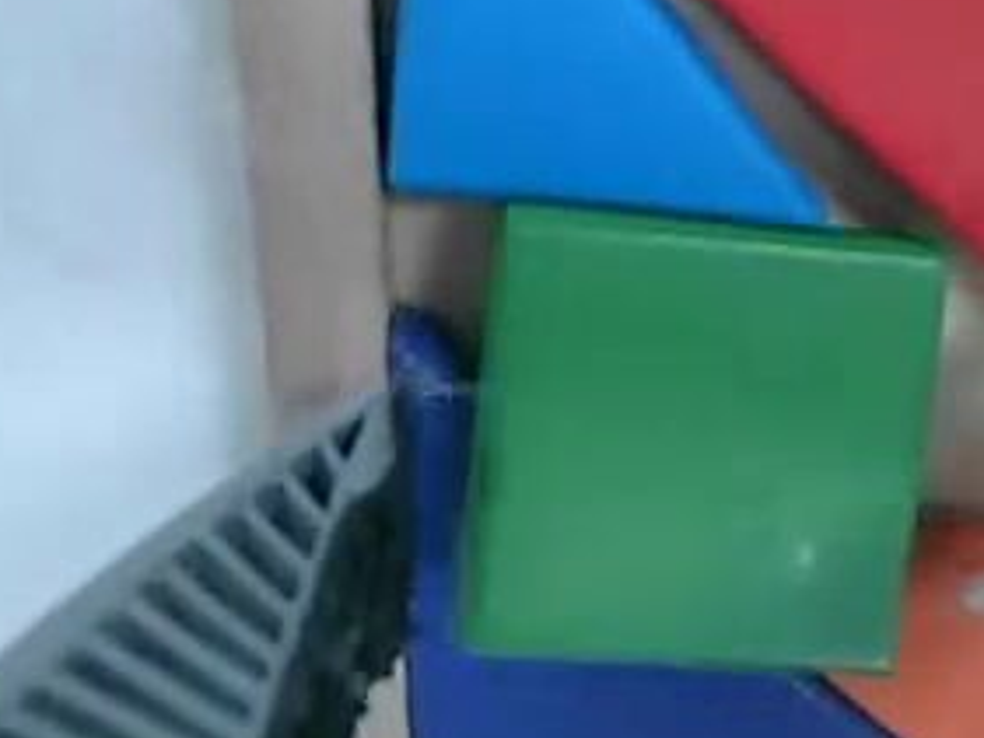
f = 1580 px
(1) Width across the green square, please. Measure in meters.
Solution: 0.035 m
